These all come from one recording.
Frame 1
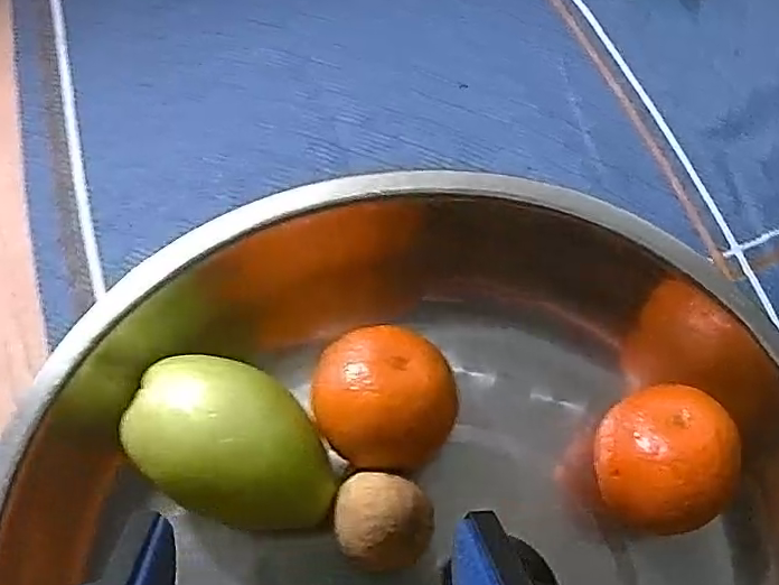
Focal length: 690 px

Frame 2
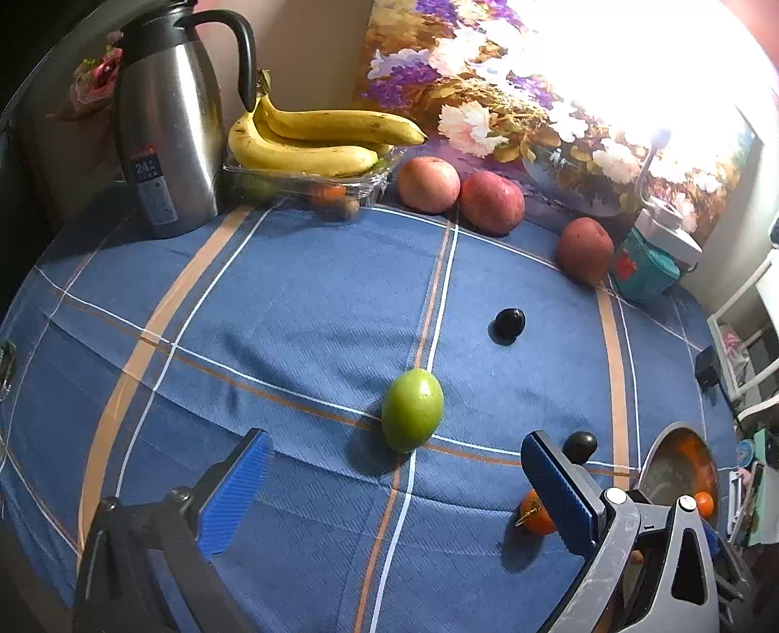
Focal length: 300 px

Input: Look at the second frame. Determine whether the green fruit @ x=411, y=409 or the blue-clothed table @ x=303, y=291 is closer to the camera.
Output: The green fruit.
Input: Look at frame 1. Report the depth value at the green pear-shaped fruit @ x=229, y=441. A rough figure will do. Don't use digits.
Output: Fifteen centimetres.
